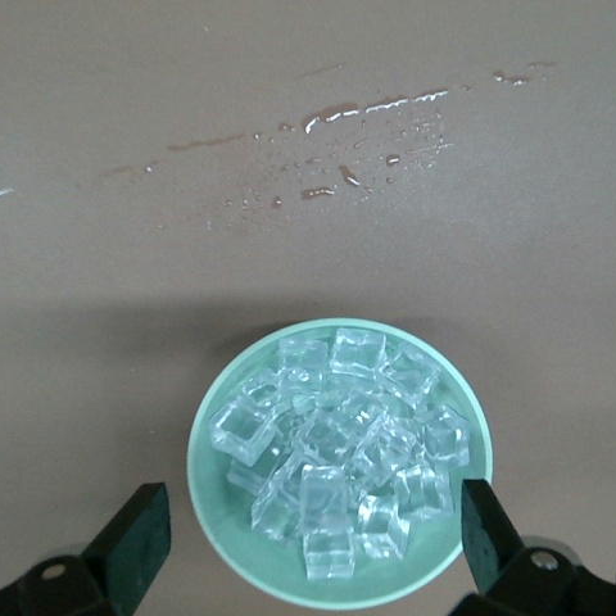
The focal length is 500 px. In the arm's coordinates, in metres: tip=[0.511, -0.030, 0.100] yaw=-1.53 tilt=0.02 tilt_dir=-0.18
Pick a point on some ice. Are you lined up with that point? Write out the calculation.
Ice: pixel (338, 443)
Where the gripper would land: (323, 421)
Offset right in the image ~ 0.007 m
Offset up in the image ~ -0.011 m
Image right, in the arm's axes = (cos(yaw), sin(yaw)) = (cos(-1.53), sin(-1.53)) = (0.041, -0.999)
Image up, in the arm's axes = (-sin(yaw), cos(yaw)) = (0.999, 0.041)
Move = offset right * image right + offset up * image up = 0.007 * (0.041, -0.999) + (-0.011) * (0.999, 0.041) = (-0.011, -0.007) m
Goal = tip + move = (0.511, -0.030) + (-0.011, -0.007) = (0.500, -0.037) m
Length of the move = sqrt((-0.011)**2 + (-0.007)**2) = 0.013 m
Lined up (within 0.02 m)? 0.013 < 0.02, so yes
